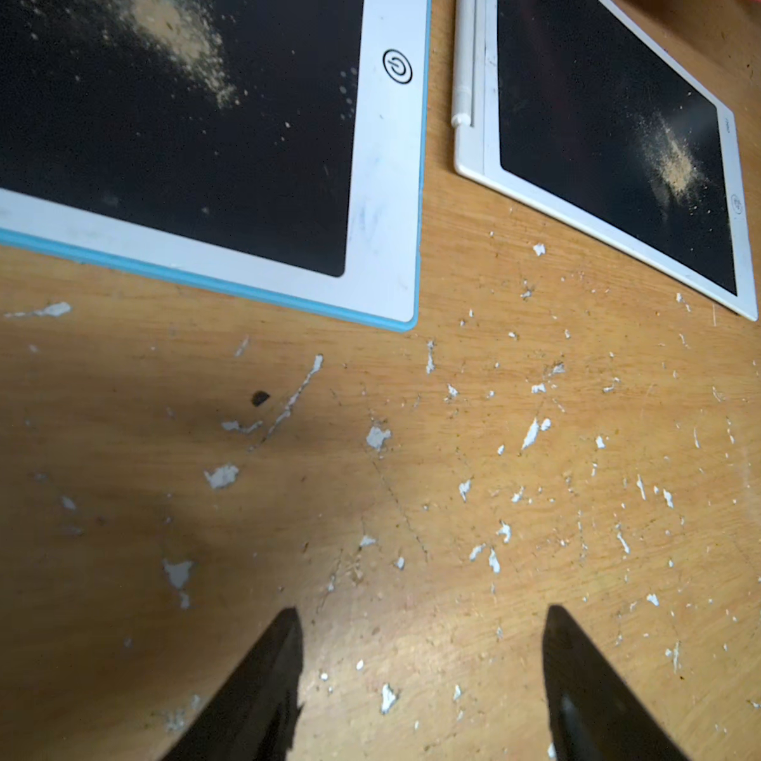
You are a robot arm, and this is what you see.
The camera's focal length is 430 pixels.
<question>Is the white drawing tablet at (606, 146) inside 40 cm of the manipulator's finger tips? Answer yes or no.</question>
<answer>yes</answer>
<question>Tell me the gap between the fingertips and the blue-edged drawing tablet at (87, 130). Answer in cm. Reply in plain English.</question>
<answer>approx 14.3 cm</answer>
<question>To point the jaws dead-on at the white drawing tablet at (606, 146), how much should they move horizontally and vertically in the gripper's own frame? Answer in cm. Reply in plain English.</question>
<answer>It's 10.5 cm to the right and 9.1 cm up.</answer>
